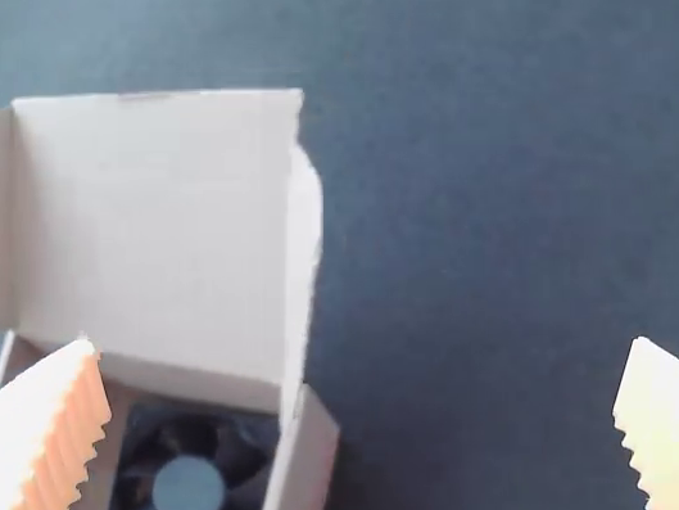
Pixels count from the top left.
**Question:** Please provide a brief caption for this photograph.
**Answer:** Open box containing a black fan

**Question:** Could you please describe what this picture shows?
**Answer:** An open, pale box with its lid raised holds a black fan with a grey hub on a dark surface, while two ridged gripper fingers are visible at the left and right edges.

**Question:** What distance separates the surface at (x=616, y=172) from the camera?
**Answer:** 17.1 inches

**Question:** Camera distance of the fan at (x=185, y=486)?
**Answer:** 13.7 inches

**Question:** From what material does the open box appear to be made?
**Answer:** Thin cardboard

